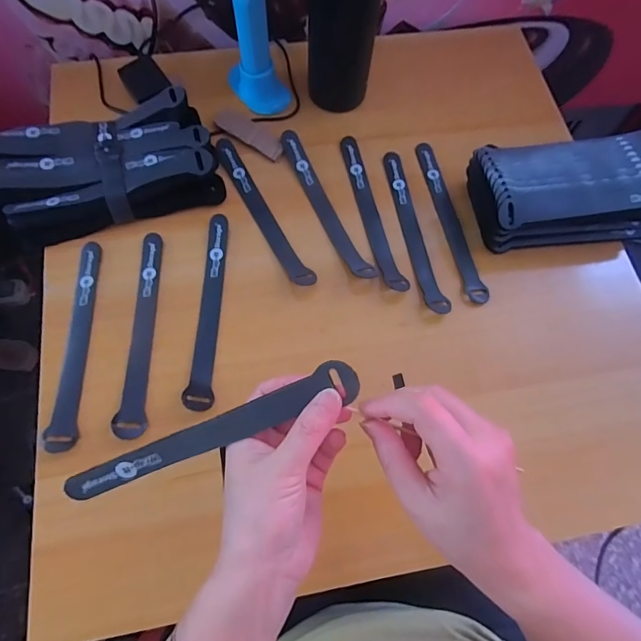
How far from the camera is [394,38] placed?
60.3 centimetres

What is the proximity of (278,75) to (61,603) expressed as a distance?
0.586 m

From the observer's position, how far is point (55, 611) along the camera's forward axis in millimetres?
319

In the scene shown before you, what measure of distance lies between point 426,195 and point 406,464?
12.92 inches

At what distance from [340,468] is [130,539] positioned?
184 mm

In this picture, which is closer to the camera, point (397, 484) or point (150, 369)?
point (397, 484)

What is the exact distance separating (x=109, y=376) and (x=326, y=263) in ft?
0.759

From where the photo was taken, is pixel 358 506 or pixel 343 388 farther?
pixel 358 506

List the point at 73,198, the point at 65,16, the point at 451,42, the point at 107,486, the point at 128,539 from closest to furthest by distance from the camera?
the point at 107,486, the point at 128,539, the point at 73,198, the point at 65,16, the point at 451,42

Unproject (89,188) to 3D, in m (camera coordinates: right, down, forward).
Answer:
(-0.231, -0.132, 0.421)

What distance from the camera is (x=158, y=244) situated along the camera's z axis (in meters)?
0.428

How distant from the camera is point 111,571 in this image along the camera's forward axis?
1.102 ft

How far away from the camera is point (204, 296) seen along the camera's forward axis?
0.410 meters

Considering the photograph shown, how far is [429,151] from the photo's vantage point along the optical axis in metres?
0.496

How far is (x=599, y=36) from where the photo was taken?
68.8 centimetres

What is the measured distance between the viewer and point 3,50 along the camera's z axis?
0.553m

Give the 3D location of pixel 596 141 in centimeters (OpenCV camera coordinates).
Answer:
(29.3, -19.0, 44.6)

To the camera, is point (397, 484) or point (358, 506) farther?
point (358, 506)

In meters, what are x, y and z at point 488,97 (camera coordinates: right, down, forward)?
(0.231, -0.307, 0.578)

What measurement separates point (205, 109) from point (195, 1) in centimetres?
15.0

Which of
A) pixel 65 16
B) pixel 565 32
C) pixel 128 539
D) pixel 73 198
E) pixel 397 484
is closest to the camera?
pixel 397 484

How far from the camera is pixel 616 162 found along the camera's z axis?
1.418 feet

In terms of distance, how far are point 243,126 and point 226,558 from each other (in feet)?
1.452
